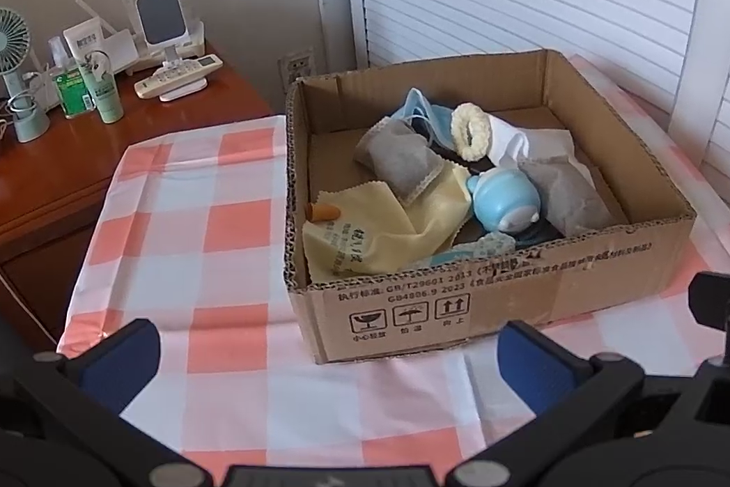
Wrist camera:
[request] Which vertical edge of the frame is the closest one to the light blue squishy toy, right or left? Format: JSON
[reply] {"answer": "right"}
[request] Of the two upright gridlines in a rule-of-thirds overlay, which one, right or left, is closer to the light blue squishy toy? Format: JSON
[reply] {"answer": "right"}
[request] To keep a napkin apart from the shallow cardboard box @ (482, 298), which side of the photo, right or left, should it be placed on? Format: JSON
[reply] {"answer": "left"}
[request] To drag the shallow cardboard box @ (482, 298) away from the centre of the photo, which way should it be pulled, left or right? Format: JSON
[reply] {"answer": "right"}
